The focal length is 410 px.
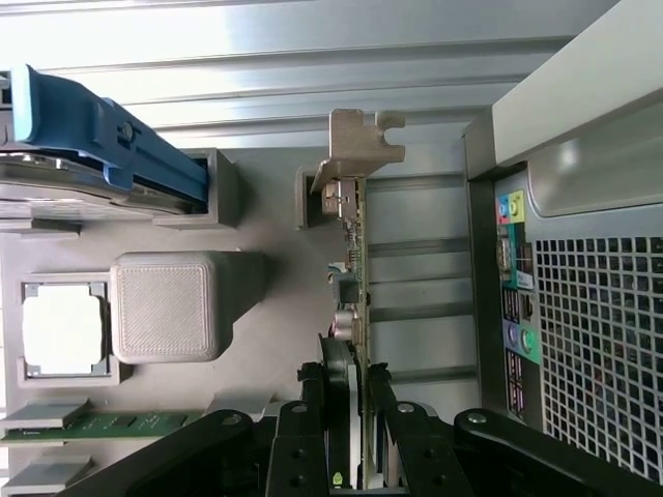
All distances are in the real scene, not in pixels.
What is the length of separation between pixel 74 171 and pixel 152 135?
1.54 inches

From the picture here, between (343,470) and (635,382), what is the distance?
0.338ft

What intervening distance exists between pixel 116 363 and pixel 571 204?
0.805 ft

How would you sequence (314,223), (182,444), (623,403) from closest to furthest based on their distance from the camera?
(182,444) → (623,403) → (314,223)

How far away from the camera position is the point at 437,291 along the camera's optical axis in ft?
0.83

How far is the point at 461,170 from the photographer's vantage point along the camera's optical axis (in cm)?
25.1

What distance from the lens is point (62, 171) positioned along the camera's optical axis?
108mm

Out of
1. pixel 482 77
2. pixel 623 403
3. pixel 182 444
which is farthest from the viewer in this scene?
pixel 482 77

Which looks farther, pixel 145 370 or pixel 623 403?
pixel 145 370

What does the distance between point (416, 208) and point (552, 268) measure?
0.300 ft

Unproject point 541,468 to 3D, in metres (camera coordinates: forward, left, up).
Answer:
(0.085, -0.045, -0.045)

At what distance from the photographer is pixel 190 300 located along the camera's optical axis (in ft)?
0.34

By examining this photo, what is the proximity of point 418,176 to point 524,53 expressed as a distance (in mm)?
104

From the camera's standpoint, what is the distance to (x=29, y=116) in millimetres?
83

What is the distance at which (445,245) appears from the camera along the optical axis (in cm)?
25.2

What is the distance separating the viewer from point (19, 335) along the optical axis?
241 mm

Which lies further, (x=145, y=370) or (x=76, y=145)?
(x=145, y=370)

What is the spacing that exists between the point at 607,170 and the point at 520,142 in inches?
1.49

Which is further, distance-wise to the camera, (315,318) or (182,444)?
(315,318)

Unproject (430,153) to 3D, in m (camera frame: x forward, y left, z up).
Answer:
(0.251, -0.062, 0.062)

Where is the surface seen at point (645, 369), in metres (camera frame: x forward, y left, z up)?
(0.130, -0.102, -0.037)

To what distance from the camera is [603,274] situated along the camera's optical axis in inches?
5.88

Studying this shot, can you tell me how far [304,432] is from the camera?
0.09 metres
